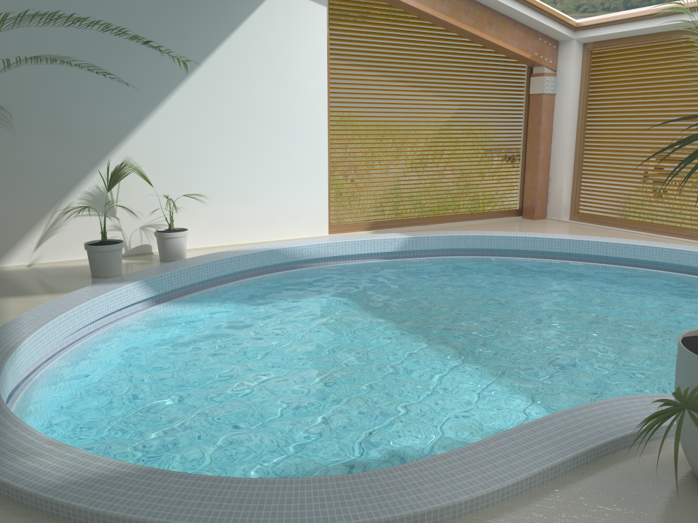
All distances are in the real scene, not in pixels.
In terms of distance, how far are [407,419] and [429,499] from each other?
141cm

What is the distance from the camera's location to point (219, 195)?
26.9ft

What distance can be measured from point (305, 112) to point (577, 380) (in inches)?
219

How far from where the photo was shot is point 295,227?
8858 millimetres

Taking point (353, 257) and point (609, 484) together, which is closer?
point (609, 484)

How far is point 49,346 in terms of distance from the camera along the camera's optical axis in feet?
15.9

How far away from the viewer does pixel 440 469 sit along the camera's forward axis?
2.77 m

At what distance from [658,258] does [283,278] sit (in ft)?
16.3

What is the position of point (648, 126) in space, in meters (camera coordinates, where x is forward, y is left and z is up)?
(9.61, -4.76, 2.15)

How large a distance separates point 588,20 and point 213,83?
242 inches

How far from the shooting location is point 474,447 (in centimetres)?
295

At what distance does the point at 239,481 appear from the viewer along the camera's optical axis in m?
2.67

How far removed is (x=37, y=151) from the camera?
703cm

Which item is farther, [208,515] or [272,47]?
[272,47]

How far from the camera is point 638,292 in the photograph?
23.1 ft

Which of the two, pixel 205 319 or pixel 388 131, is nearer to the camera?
pixel 205 319

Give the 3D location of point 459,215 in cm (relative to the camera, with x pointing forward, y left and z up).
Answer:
(1058, -193, 81)

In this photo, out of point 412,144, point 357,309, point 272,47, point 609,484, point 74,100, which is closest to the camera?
point 609,484

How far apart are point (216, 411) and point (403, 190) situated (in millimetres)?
12897

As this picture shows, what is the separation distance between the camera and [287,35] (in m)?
8.26

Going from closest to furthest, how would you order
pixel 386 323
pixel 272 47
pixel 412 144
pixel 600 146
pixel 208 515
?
pixel 208 515, pixel 386 323, pixel 272 47, pixel 600 146, pixel 412 144

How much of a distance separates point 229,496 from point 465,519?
100 cm

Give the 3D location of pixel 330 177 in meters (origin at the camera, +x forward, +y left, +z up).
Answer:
(16.72, 0.50, 2.33)
